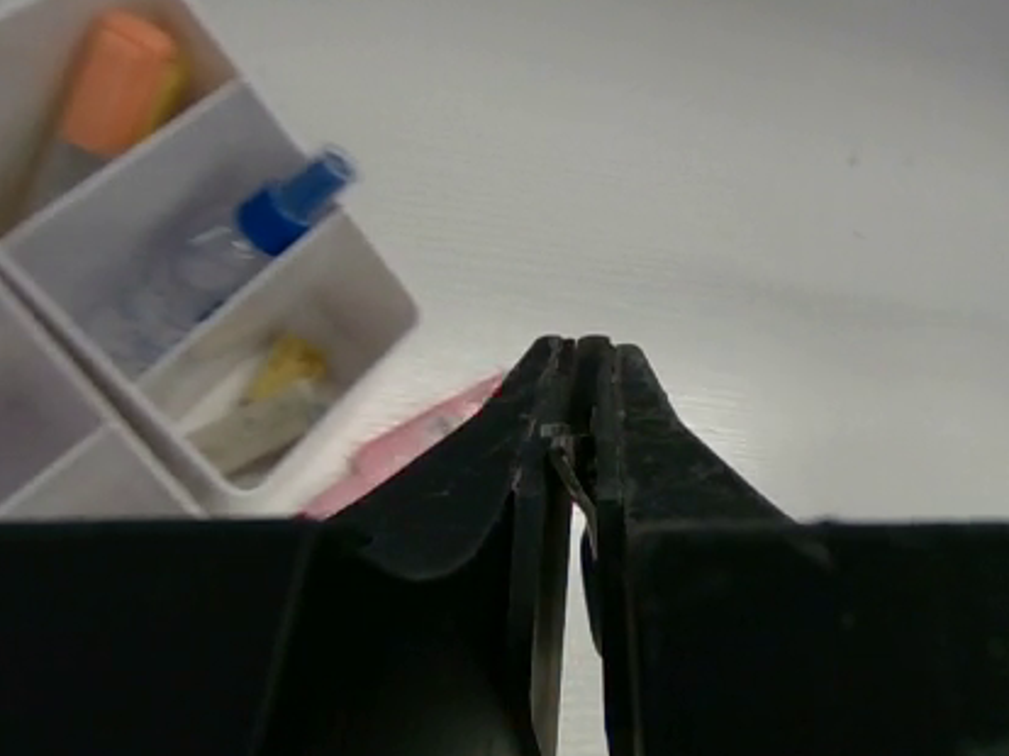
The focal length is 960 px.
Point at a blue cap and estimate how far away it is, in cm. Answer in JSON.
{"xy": [281, 215], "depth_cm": 31.9}
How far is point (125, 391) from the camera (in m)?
0.282
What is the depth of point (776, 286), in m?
0.518
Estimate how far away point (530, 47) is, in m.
0.517
